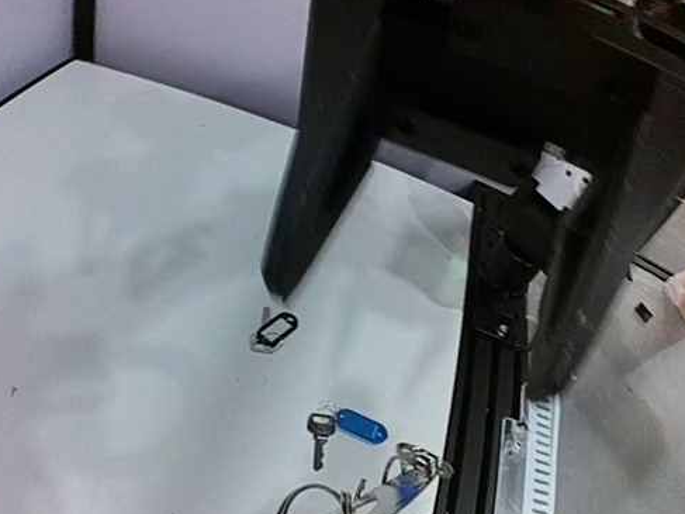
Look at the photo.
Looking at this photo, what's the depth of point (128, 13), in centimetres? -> It's 67.7 centimetres away.
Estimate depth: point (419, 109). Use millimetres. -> 135 millimetres.
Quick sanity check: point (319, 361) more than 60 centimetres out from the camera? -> No.
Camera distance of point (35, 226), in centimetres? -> About 44.9 centimetres from the camera.
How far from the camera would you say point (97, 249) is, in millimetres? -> Depth: 453 millimetres.
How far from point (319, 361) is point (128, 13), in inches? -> It's about 25.4 inches.
